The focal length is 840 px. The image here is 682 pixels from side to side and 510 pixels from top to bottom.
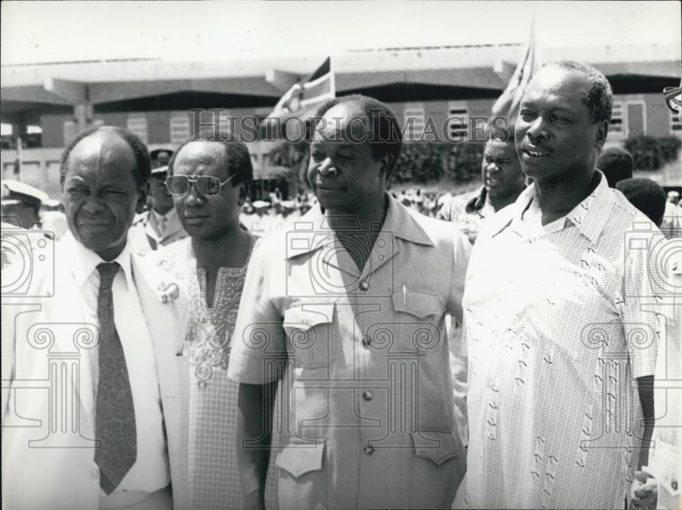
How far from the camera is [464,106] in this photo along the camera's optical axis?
3879 mm

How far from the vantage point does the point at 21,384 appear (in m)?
3.51

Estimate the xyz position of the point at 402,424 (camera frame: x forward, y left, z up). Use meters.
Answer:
(3.25, -0.24, -0.65)

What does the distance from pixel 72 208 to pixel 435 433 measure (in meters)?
1.69

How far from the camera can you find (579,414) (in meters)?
2.92

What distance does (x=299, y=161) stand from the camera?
3.95m

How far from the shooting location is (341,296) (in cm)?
320

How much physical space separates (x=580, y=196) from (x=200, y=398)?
1697 mm

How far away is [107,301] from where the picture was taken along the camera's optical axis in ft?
11.2

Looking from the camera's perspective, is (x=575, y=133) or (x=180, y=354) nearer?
(x=575, y=133)

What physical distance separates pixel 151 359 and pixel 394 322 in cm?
102

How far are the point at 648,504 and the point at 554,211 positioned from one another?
119cm

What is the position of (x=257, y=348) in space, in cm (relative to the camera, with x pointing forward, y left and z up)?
(321, 32, -35)

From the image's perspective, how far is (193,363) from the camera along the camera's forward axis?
11.4 ft

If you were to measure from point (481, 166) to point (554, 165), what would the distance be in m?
0.96

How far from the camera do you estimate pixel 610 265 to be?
2.86m

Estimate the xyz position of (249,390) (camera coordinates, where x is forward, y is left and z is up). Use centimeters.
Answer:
(329, 36, -53)

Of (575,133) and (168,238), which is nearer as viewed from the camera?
(575,133)

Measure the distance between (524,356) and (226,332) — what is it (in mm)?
1249

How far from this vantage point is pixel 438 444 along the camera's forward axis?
3.17 meters
